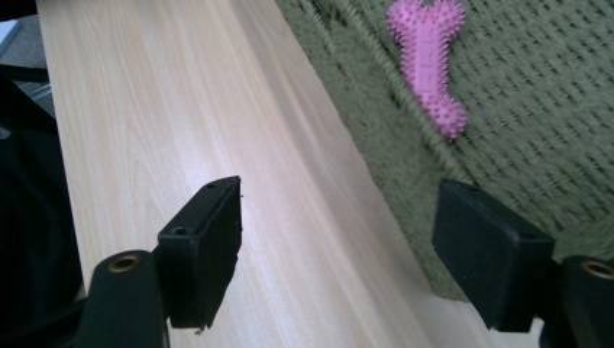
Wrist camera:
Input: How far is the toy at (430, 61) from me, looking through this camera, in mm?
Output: 226 mm
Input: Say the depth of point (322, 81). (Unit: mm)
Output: 265 mm
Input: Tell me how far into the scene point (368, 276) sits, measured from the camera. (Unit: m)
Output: 0.218 m
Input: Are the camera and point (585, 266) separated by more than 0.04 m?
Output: yes
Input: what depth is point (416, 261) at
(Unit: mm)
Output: 215 mm
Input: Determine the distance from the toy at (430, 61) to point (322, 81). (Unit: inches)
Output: 3.4 in
